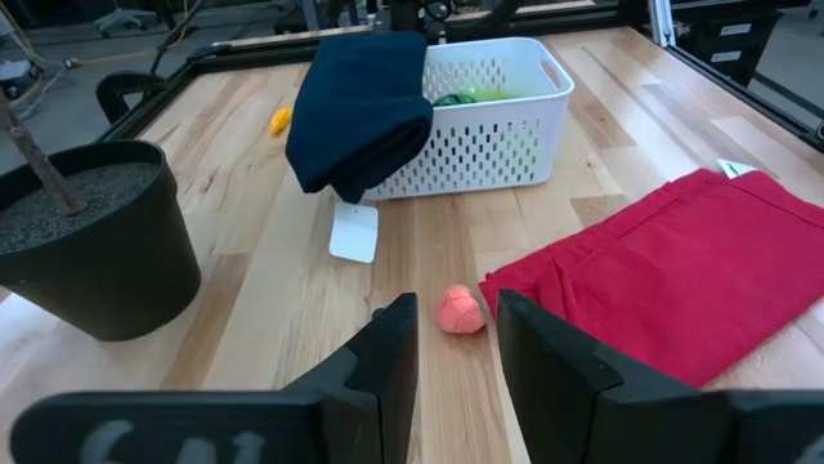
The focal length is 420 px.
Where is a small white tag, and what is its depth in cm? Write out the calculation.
Location: (353, 242)
Opposite edges: (333, 229), (376, 235)
Apparent span = √((376 − 333)² + (235 − 229)²) = 43 px
Actual span ≈ 3.4 cm
Distance = focal length × actual span ÷ apparent span = 420 × 3.4 ÷ 43 = 33.2 cm
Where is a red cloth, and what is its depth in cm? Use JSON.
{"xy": [685, 277], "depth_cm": 26.6}
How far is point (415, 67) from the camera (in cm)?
34.5
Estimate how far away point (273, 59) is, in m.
0.71
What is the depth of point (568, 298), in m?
0.25
